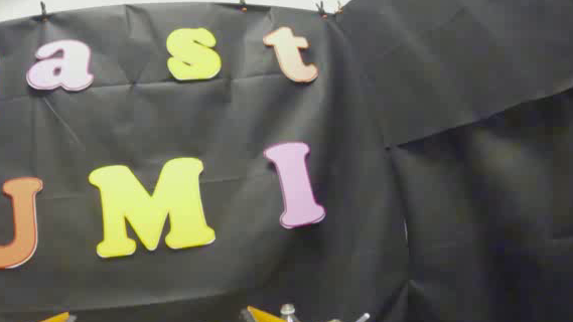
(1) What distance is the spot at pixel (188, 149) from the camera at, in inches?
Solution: The spot at pixel (188, 149) sits about 38.8 in away.
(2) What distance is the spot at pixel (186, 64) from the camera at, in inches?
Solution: The spot at pixel (186, 64) sits about 42.6 in away.
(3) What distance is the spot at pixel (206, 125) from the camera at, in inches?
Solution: The spot at pixel (206, 125) sits about 41.0 in away.
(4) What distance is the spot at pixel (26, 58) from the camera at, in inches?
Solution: The spot at pixel (26, 58) sits about 32.2 in away.
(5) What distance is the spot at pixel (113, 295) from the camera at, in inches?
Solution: The spot at pixel (113, 295) sits about 28.3 in away.
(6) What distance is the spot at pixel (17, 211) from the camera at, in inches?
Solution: The spot at pixel (17, 211) sits about 25.9 in away.
